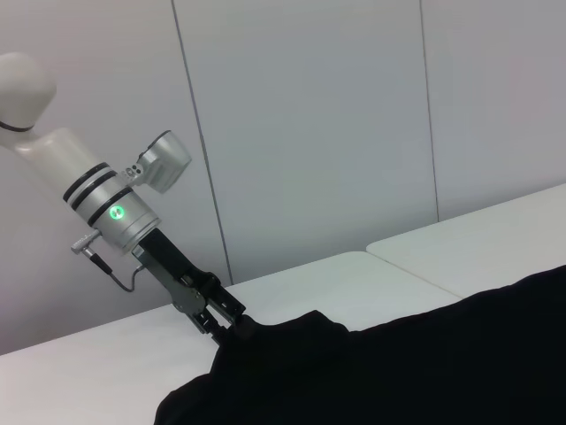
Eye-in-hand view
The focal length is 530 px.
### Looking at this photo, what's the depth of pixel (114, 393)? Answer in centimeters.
56.6 centimeters

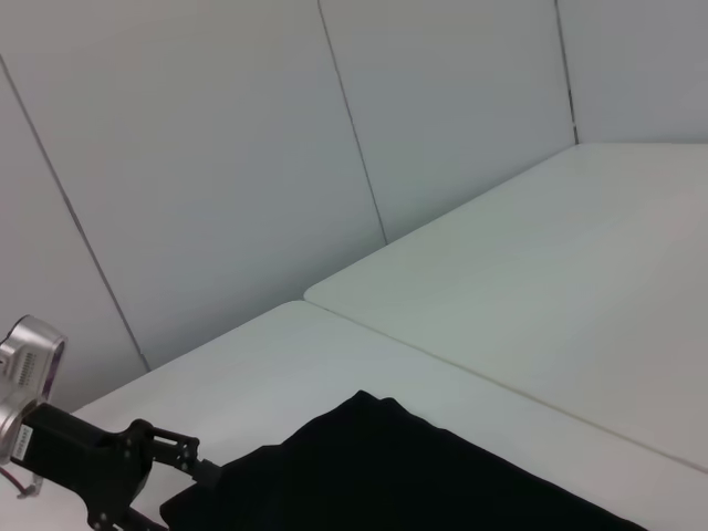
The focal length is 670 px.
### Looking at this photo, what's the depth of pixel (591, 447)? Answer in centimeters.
48.5 centimeters

